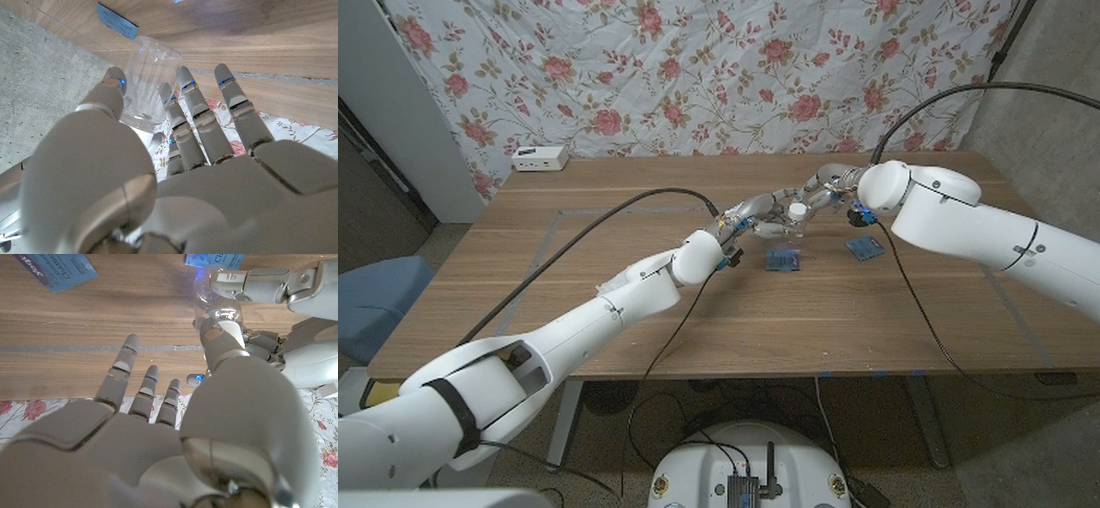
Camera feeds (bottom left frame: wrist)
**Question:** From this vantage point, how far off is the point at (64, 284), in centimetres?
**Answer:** Roughly 23.0 centimetres

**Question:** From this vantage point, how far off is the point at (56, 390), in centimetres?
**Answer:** Roughly 49.6 centimetres

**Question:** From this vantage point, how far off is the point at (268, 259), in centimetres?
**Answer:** Roughly 21.8 centimetres

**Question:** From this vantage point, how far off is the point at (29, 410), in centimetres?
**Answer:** Roughly 54.2 centimetres

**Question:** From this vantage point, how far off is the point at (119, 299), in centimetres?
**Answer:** Roughly 25.8 centimetres

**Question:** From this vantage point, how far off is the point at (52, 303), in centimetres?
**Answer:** Roughly 25.9 centimetres

